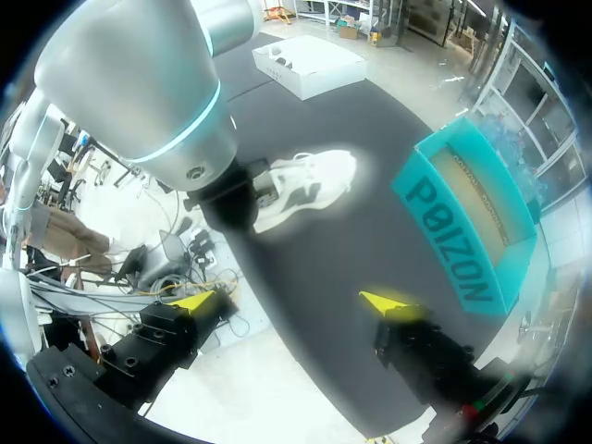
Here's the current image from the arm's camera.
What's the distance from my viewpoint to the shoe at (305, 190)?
0.379 meters from the camera.

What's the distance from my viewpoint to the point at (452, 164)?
0.418 meters from the camera.

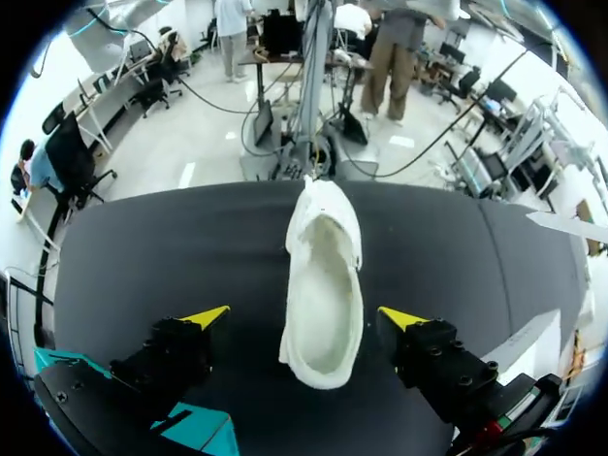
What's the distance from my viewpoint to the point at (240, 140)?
1.575 meters from the camera.

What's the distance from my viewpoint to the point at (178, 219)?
0.333 meters from the camera.

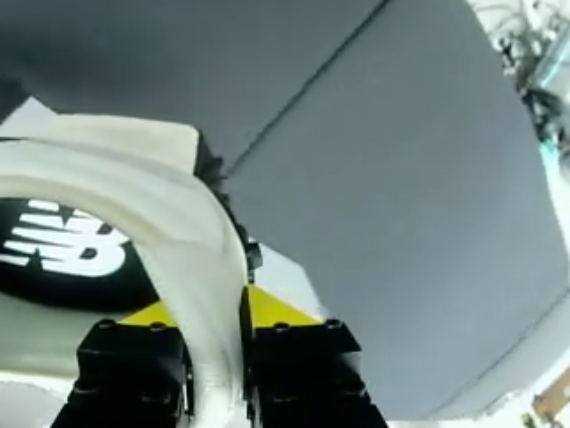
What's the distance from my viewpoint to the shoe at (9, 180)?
0.079 meters from the camera.

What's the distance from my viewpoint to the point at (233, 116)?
0.344 meters from the camera.

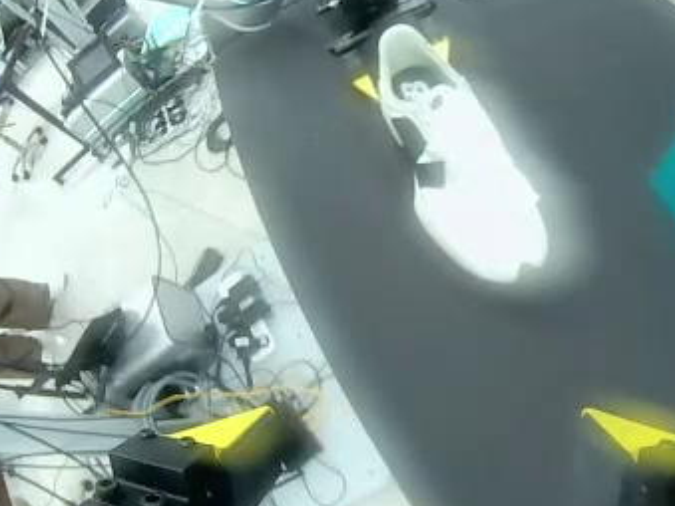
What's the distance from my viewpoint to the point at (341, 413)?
1.062 meters from the camera.

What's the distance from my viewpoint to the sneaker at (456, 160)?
0.362 meters from the camera.

